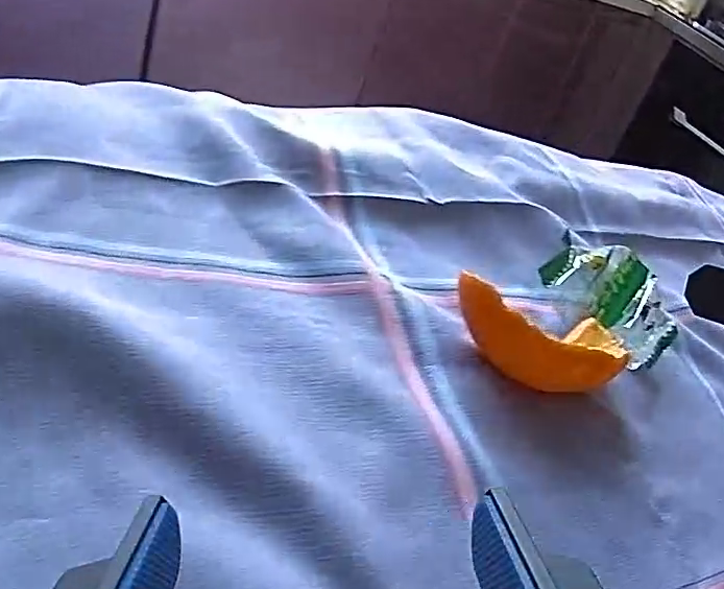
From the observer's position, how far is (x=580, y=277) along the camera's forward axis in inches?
11.47

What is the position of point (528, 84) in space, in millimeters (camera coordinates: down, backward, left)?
(-414, -1187, -328)

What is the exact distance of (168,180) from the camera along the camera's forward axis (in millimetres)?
263

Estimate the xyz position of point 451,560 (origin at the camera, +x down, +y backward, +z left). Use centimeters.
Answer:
(7.8, -17.7, -2.7)

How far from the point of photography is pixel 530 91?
1.222m

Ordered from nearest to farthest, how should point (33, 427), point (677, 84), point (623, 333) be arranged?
1. point (33, 427)
2. point (623, 333)
3. point (677, 84)

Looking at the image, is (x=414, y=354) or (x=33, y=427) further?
(x=414, y=354)

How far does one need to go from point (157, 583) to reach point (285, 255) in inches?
6.73

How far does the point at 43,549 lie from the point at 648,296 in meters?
0.274

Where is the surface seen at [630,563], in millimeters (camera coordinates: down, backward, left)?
(92, -197, -95)

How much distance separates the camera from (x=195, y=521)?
159 millimetres

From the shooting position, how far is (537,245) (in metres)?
0.324

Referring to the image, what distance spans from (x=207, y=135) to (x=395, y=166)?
96 mm

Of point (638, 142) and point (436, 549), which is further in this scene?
point (638, 142)

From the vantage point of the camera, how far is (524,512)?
0.200m

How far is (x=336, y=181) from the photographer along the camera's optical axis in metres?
0.300

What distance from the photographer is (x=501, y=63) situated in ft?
3.507

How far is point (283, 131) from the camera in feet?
1.009

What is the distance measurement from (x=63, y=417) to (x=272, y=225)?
12.7 cm

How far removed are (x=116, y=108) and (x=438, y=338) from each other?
0.187 metres

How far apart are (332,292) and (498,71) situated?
3.123ft

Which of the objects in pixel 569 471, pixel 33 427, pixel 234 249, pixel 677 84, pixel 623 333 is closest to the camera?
pixel 33 427

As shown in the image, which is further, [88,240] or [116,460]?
[88,240]
